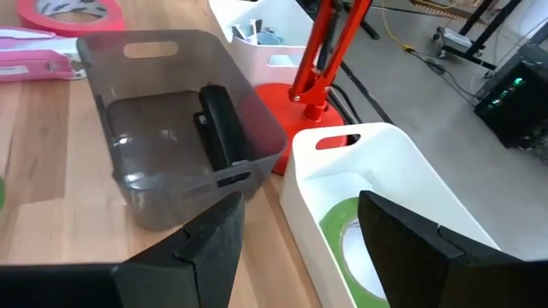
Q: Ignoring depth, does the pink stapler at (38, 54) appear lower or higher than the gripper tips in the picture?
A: Higher.
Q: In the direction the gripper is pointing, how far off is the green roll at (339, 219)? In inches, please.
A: 5.2 inches.
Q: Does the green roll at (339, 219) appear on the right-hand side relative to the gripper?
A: Yes.
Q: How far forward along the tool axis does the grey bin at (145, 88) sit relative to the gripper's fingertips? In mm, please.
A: 244 millimeters.
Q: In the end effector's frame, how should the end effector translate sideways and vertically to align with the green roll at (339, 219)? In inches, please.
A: Right by 1.8 inches, down by 3.8 inches.
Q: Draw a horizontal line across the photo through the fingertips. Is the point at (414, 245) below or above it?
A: Below.
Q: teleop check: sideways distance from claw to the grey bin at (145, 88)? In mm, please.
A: Left by 173 millimeters.
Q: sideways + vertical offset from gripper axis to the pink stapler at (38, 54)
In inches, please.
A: Left by 10.6 inches, up by 2.1 inches.
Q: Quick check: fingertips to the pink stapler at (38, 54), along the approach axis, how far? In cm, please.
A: 21.7 centimeters.
